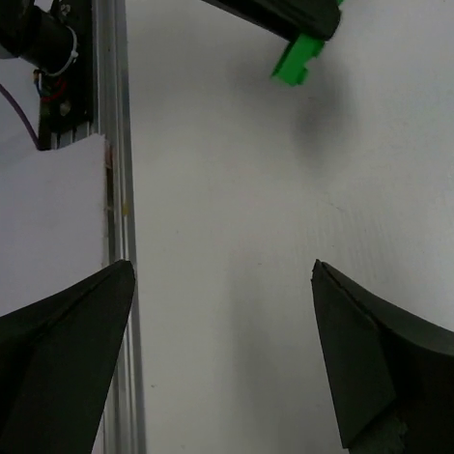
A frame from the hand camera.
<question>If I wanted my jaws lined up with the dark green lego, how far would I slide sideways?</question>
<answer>Right by 32 mm</answer>
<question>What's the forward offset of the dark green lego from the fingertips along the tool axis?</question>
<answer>98 mm</answer>
